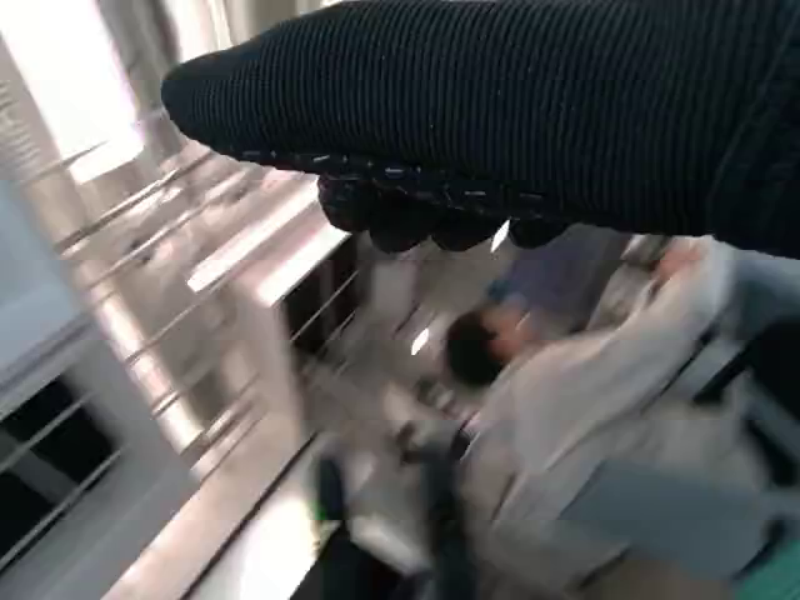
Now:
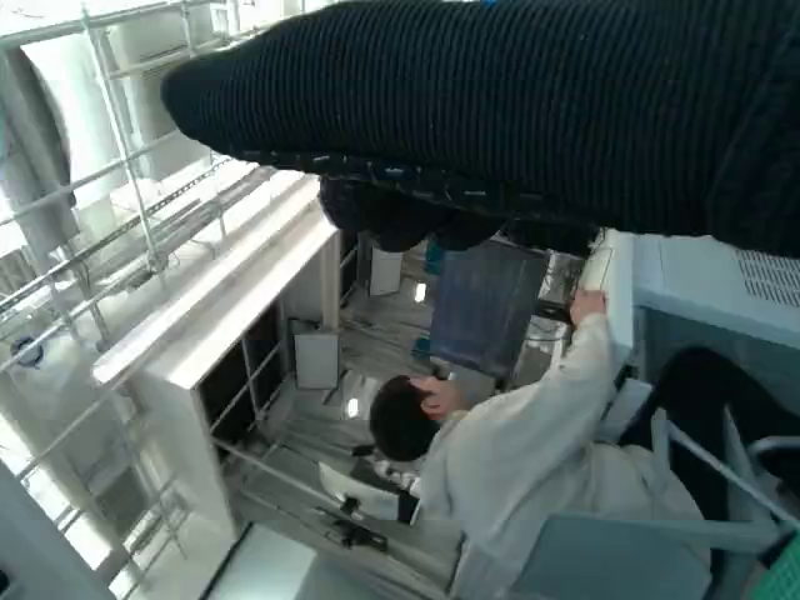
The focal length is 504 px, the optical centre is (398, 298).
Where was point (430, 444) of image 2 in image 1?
[497, 377]
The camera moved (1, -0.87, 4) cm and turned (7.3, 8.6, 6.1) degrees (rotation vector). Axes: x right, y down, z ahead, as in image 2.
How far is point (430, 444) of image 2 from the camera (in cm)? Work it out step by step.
In image 1: (497, 377)
Lens distortion: small
With the camera's turn undone = (497, 377) rotated by (-7.3, -8.6, -6.1) degrees = (433, 435)
Parallax in y = 435 - 444 = -9 px, too small to triangulate
Estimated depth: about 121.1 cm
